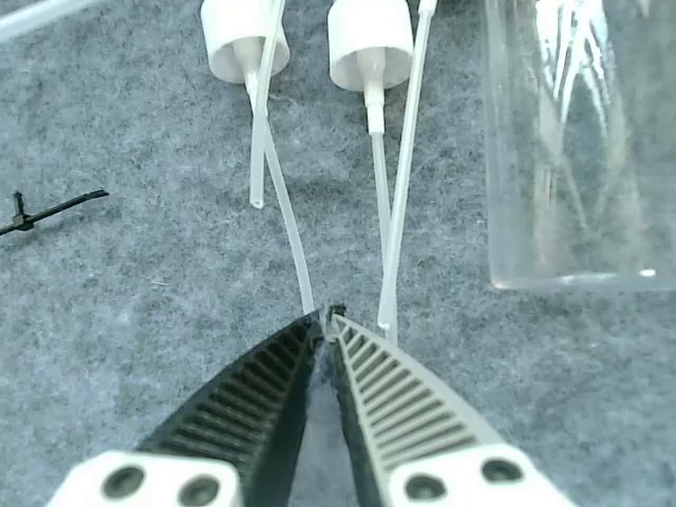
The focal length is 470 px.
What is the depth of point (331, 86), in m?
0.140
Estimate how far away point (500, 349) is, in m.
0.126
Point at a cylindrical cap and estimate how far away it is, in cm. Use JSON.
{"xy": [360, 23], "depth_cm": 12.1}
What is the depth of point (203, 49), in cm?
15.2
